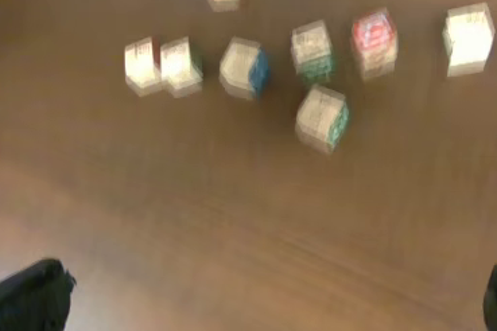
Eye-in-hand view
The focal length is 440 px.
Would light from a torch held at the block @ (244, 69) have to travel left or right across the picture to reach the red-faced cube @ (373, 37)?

right

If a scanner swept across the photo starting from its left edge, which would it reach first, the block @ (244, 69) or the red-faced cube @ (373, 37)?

the block

